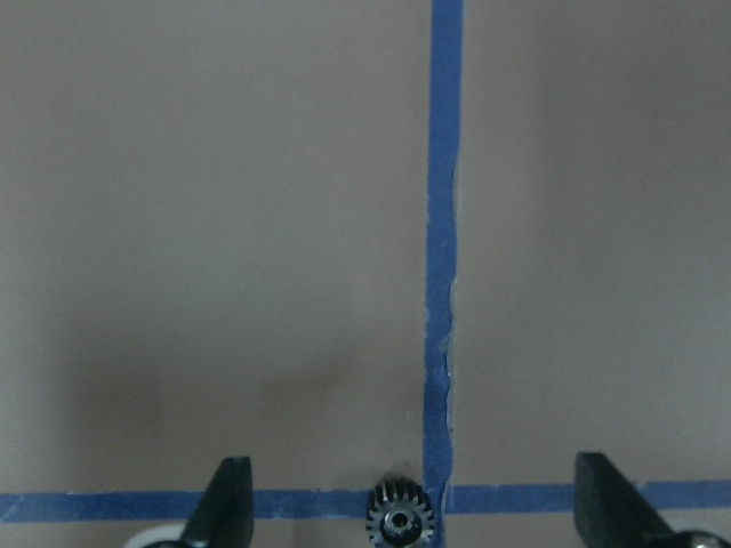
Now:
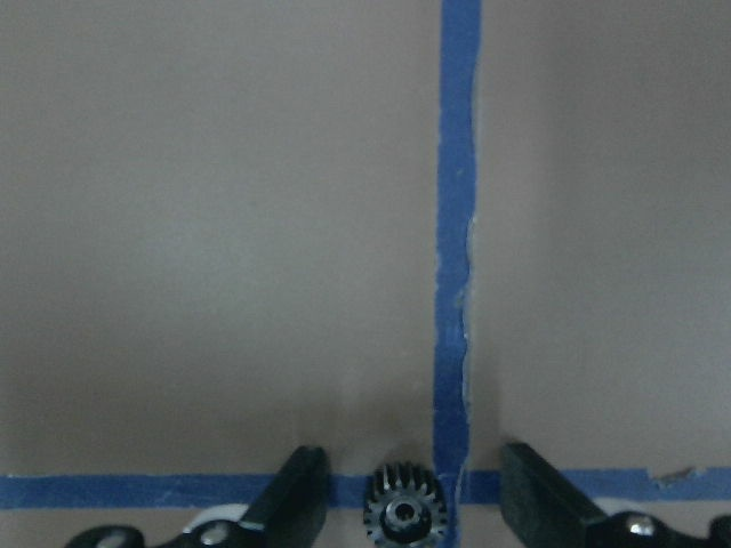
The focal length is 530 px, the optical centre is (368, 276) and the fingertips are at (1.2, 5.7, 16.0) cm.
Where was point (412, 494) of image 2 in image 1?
[406, 505]
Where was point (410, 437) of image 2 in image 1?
[404, 458]
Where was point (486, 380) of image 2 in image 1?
[466, 411]
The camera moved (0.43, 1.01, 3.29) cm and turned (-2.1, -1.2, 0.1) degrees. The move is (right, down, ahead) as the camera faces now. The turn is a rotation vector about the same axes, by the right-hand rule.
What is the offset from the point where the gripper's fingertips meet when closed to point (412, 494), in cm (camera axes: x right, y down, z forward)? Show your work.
In image 1: (406, 505)
Lens distortion: small, but there's too little parallax to triangulate reliably
Depth: about 13.7 cm
Right of the camera = (x - centre x) * depth / focal length = (412 - 368) * 13.7 / 530 = 1.1 cm
Down from the camera = (y - centre y) * depth / focal length = (494 - 276) * 13.7 / 530 = 5.6 cm
From the fingertips = (right, down, depth) - fingertips = (1.1, 5.6, 13.7) - (1.2, 5.7, 16.0) = (-0.1, -0.1, -2.3) cm
Between the fingers? yes
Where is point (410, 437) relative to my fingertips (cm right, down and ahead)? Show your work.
In image 1: (404, 458)
Lens distortion: small
With the camera's turn undone = (404, 458) rotated by (2.1, 1.2, -0.1) degrees = (415, 437)
Disparity in x = 415 - 410 = 5 px, too small to triangulate
Depth: about 14.5 cm
Right of the camera = (x - centre x) * depth / focal length = (410 - 368) * 14.5 / 530 = 1.1 cm
Down from the camera = (y - centre y) * depth / focal length = (437 - 276) * 14.5 / 530 = 4.4 cm
From the fingertips = (right, down, depth) - fingertips = (1.1, 4.4, 14.5) - (1.2, 5.7, 16.0) = (-0.1, -1.3, -1.5) cm
Between the fingers? maybe
